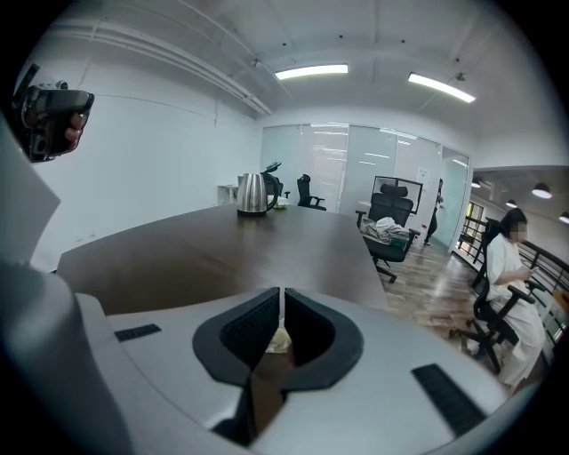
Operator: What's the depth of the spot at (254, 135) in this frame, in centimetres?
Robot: About 328.1 centimetres.
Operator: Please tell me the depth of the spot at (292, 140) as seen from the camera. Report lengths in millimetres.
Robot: About 3022 millimetres.
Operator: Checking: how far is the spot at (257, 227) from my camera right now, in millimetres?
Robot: About 515 millimetres.
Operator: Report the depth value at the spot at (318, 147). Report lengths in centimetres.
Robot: About 281.4 centimetres.
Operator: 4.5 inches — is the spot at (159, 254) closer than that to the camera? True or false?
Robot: False.
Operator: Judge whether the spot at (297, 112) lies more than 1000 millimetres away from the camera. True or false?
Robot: True.
